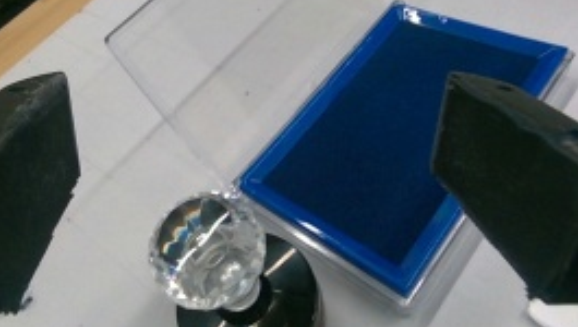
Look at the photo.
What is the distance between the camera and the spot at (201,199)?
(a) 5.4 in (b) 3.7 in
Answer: a
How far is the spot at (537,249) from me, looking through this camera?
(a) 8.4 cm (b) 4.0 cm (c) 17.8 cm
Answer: a
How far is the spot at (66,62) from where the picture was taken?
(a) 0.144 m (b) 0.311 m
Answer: b
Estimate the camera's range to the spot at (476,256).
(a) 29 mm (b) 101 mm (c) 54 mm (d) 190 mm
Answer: d
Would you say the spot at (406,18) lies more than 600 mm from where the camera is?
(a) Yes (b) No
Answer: b
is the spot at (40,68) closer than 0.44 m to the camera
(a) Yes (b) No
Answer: a
